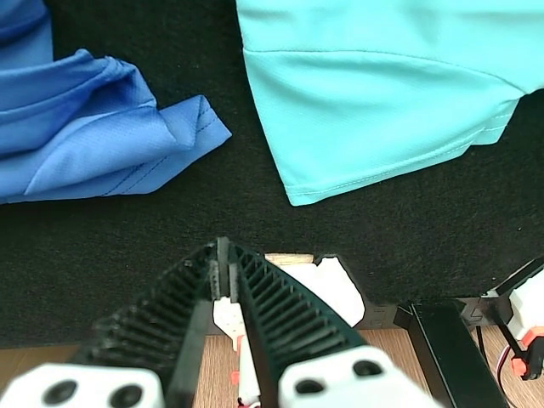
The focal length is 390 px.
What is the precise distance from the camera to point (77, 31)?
204 millimetres

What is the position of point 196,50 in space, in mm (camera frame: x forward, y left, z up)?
(219, 37, 83)

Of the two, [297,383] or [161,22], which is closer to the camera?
[297,383]

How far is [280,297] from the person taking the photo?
0.104m

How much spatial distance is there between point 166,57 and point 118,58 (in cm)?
2.6

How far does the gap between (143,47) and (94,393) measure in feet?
0.625

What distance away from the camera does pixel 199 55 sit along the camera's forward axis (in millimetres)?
221

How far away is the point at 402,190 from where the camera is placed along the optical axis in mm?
284

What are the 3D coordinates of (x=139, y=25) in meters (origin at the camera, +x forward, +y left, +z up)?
(0.206, 0.065, 0.092)

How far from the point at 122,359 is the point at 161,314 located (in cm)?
1.6

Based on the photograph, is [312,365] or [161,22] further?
[161,22]

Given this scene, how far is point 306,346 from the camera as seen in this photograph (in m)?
0.087

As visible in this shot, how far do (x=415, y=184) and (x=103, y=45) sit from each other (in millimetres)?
222

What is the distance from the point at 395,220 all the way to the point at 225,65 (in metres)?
0.174

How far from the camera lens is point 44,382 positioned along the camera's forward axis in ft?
0.235

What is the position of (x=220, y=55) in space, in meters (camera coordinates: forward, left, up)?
(0.222, 0.024, 0.082)

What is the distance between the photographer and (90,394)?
6.9cm

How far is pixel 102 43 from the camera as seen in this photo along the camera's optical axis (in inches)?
8.27

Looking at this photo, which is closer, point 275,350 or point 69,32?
point 275,350

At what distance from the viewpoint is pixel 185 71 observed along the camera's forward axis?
227mm

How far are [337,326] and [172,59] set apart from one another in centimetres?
18.3
